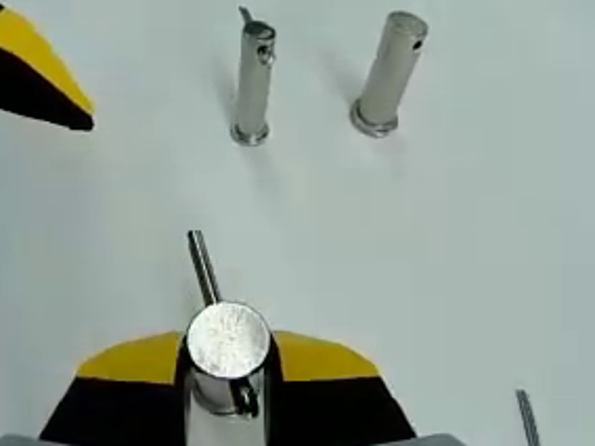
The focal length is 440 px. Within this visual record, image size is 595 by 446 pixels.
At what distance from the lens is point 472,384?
0.559ft

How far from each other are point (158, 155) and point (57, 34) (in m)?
0.122

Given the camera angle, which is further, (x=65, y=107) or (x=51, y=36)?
(x=51, y=36)

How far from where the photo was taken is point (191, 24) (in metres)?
0.249

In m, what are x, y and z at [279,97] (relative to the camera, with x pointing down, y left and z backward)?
(-0.066, 0.009, -0.229)

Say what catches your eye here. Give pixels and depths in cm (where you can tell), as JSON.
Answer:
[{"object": "white table", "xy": [533, 130], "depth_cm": 25.2}, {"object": "thin cotter pin", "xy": [202, 262]}]

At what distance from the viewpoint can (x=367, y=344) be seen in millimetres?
173

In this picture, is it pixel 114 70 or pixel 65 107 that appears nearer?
pixel 65 107

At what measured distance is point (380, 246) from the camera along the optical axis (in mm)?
195

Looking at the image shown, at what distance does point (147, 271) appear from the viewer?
6.71 inches

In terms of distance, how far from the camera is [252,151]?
20.8 cm

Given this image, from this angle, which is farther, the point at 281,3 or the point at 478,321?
the point at 281,3

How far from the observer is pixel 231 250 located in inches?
7.16

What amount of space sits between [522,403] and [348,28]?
241mm

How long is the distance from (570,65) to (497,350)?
0.844 feet

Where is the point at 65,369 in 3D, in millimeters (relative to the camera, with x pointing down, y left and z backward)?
(59, 82, -144)

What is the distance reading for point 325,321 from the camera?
17.5cm

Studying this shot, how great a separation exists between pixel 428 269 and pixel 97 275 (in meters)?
0.141
